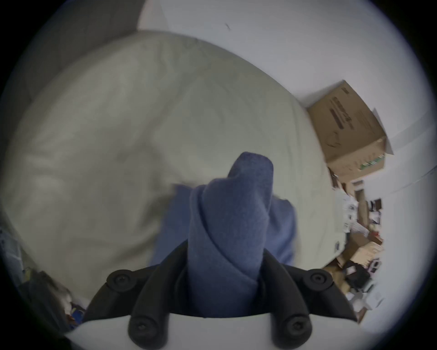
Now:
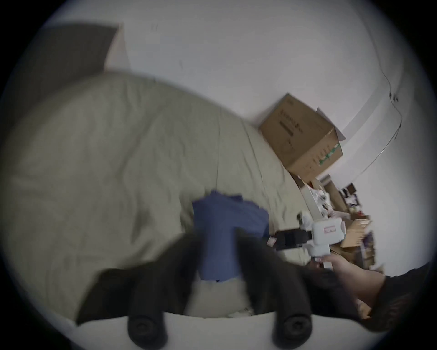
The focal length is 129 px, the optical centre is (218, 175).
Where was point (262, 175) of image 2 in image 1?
[302, 167]
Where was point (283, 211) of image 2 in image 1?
[311, 213]
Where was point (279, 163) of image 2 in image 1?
[321, 156]
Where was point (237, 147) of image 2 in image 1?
[282, 128]
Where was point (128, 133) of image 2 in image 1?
[156, 98]
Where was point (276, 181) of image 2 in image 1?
[314, 176]
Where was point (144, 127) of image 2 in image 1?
[177, 92]
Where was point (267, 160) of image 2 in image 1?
[310, 149]
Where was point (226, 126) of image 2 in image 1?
[273, 101]
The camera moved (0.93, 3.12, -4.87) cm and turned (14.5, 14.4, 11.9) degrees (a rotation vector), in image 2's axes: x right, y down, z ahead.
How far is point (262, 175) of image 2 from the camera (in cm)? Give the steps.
In image 1: (302, 167)
Lens distortion: too large to triangulate
Depth by eye ≈ 54.6 cm
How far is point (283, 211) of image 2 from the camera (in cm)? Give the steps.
In image 1: (311, 213)
Lens distortion: too large to triangulate
Depth by eye ≈ 46.3 cm
